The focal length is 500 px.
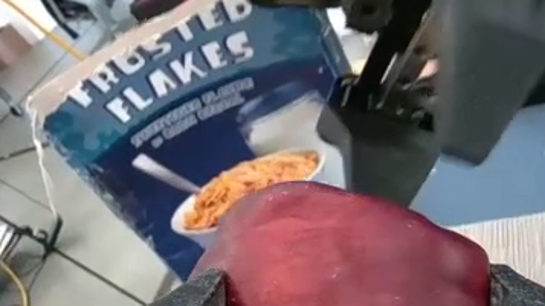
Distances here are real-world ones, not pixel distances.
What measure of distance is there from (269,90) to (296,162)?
2.36 inches

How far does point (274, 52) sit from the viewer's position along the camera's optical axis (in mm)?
339

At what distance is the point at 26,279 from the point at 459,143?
288.1cm

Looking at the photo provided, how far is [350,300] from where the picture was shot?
0.093 meters

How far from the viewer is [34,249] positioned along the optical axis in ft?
9.125

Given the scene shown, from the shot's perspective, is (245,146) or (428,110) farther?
(245,146)

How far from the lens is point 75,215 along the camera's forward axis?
2.833 meters

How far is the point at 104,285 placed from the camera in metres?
2.187

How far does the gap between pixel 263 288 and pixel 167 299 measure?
0.021 m

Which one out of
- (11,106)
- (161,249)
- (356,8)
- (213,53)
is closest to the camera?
(356,8)

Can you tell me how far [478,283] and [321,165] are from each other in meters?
0.285

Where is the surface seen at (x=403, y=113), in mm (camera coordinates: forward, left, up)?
(230, -62, 18)

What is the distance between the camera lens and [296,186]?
0.117 metres

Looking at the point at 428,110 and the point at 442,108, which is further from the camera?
the point at 428,110

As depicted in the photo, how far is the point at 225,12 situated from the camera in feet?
1.058

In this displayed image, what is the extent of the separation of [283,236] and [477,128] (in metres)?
0.057

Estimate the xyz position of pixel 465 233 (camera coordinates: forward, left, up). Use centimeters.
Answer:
(41.5, -16.9, -7.0)

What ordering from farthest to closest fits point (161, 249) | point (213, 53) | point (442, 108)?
1. point (161, 249)
2. point (213, 53)
3. point (442, 108)

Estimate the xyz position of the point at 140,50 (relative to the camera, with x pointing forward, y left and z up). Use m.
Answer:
(0.332, 0.083, 0.064)

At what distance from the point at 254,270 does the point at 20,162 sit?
13.757 feet

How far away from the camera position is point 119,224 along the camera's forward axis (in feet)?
8.252

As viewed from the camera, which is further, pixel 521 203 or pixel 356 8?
pixel 521 203

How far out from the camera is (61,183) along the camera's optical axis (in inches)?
127.85
